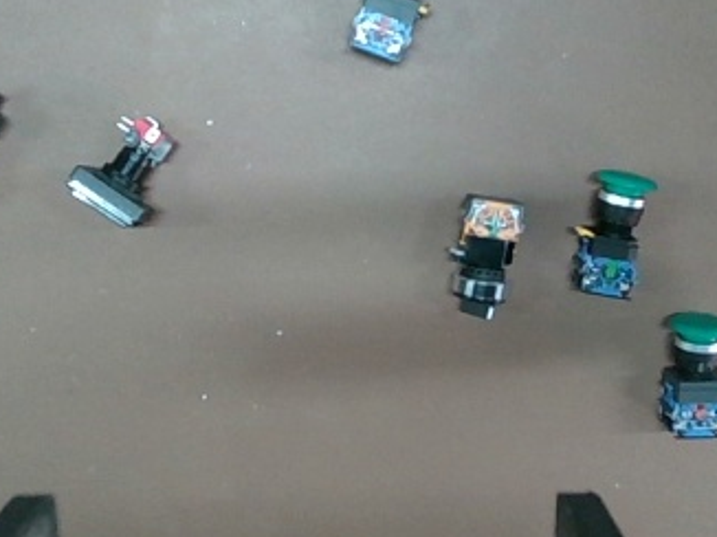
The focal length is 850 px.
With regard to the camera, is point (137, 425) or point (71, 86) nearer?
point (71, 86)

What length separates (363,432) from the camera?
58.6 centimetres

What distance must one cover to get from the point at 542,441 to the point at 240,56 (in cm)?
32.6

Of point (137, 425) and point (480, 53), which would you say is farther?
point (137, 425)

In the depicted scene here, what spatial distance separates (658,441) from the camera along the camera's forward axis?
590 millimetres

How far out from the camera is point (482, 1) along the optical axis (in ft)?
1.72

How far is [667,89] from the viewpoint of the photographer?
539mm

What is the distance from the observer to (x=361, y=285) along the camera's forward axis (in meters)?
0.56

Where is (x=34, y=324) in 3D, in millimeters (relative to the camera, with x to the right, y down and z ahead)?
(-215, 37, 566)

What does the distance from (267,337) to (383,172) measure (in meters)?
0.13

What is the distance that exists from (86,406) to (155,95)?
0.21 m

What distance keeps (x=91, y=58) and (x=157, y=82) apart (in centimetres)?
4.4

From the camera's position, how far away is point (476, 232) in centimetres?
53.3

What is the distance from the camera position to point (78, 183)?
515 millimetres

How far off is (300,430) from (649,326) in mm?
245

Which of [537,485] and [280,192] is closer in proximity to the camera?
[280,192]

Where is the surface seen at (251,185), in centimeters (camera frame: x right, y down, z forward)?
(-6.9, -5.4, 54.8)

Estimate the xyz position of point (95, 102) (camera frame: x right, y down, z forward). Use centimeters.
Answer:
(-16.7, -10.6, 53.5)

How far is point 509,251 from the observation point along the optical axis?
0.54 meters

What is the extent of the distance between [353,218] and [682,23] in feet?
0.80

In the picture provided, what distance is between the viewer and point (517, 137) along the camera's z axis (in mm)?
544
